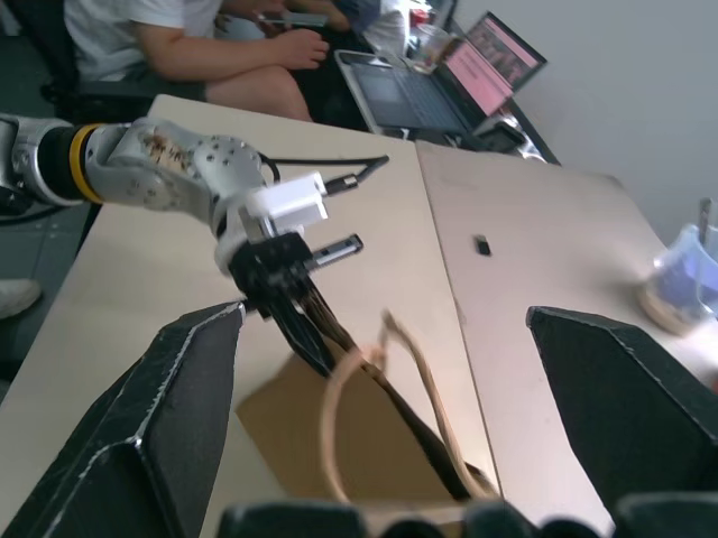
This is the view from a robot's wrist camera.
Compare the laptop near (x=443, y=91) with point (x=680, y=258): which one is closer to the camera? Point (x=680, y=258).
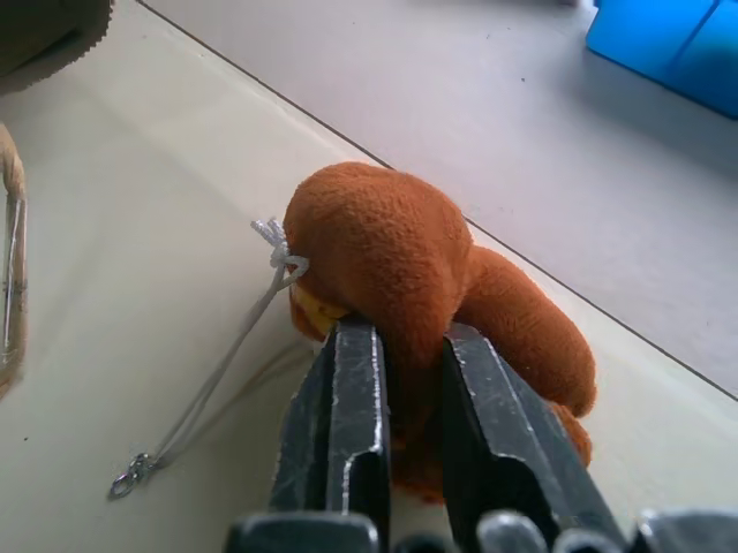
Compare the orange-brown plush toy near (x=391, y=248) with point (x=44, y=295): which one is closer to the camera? The orange-brown plush toy near (x=391, y=248).
